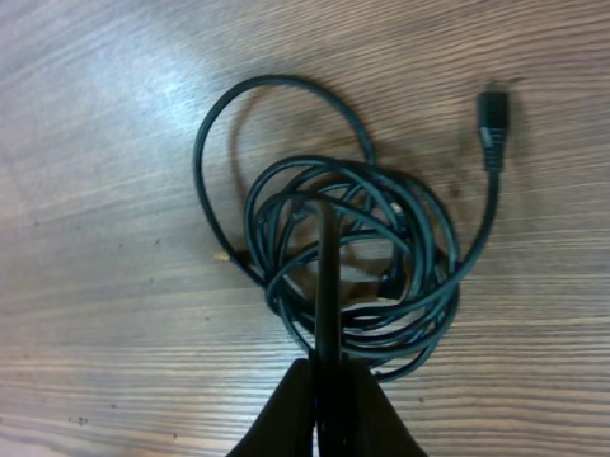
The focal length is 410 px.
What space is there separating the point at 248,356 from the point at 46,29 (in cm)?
27.4

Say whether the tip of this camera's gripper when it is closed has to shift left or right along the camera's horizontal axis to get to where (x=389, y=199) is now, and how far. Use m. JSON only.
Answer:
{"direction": "right", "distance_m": 0.040}

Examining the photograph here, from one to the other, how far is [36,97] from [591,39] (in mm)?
360

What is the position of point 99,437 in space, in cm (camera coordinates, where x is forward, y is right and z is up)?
(43.3, -20.9, -21.4)

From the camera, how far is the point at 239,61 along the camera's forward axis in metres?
0.25

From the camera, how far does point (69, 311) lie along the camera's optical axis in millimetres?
385

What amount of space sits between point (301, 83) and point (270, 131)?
1.43 inches

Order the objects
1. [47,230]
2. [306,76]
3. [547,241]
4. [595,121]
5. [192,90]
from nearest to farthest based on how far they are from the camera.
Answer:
[595,121]
[547,241]
[306,76]
[192,90]
[47,230]

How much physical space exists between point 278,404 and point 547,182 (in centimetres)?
19.4

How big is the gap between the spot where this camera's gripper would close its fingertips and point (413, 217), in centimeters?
14.2

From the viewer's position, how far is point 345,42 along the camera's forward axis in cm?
22.2

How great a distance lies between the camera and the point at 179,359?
1.150 feet

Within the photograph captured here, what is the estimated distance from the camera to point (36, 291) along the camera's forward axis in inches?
15.48

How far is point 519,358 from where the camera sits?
0.24m

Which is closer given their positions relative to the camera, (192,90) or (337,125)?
(337,125)

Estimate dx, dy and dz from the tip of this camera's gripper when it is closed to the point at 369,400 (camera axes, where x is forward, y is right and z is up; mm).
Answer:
(-24, 5, 5)

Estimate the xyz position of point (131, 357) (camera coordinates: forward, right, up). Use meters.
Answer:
(0.373, -0.152, -0.114)

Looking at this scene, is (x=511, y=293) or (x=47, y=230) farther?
(x=47, y=230)

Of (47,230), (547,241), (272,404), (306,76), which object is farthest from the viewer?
(47,230)

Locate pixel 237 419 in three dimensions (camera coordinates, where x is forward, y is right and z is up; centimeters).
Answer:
(34.8, -5.6, -16.0)

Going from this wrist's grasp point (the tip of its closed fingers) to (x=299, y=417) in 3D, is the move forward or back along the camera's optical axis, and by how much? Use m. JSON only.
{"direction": "back", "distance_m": 0.028}

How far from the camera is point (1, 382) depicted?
46.9 cm

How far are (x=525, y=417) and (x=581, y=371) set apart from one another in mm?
47

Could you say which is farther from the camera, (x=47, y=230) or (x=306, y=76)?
(x=47, y=230)

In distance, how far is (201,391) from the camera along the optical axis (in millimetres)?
353

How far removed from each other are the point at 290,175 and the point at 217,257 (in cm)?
8.6

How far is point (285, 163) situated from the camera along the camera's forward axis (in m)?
0.25
